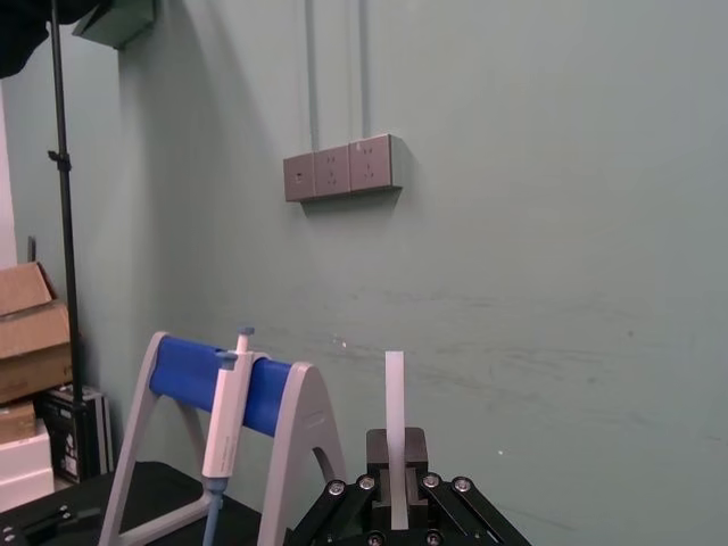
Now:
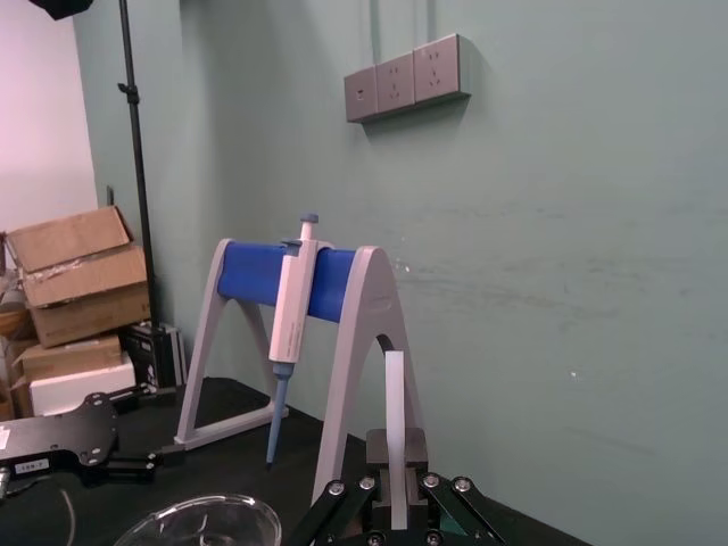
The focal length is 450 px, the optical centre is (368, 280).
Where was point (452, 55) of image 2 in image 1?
[384, 152]
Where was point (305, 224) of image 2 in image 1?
[241, 336]
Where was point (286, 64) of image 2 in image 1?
[226, 138]
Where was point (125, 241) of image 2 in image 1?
[47, 300]
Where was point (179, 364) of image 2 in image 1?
[103, 436]
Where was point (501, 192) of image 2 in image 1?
[431, 279]
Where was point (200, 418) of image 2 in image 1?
[126, 519]
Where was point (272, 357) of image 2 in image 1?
[206, 472]
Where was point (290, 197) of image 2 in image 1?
[228, 266]
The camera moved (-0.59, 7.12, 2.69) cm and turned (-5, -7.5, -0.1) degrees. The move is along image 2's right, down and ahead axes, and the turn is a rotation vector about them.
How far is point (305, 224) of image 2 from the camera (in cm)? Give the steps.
In image 1: (241, 336)
Lens distortion: small
With the camera's turn undone = (241, 336) rotated by (5, 7.5, 0.1) degrees = (303, 295)
Parallax in y = 295 - 224 = 71 px
Pixels from centre = 295 - 280 = 15 px
Depth = (focal length * move down - pixels from centre * move ahead) / parallax = (450 * 7.12 - 15 * 2.69) / 71 = (3204 - 40.35) / 71 = 3163.65 / 71 = 44.6 cm
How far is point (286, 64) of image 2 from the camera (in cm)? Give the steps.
In image 1: (226, 138)
Lens distortion: small
With the camera's turn undone = (226, 138) rotated by (5, 7.5, 0.1) degrees = (285, 99)
Parallax in y = 99 - 64 = 35 px
Pixels from centre = 99 - 280 = -181 px
Depth = (focal length * move down - pixels from centre * move ahead) / parallax = (450 * 7.12 - (-181) * 2.69) / 35 = (3204 - (-486.89)) / 35 = 3690.89 / 35 = 105.5 cm
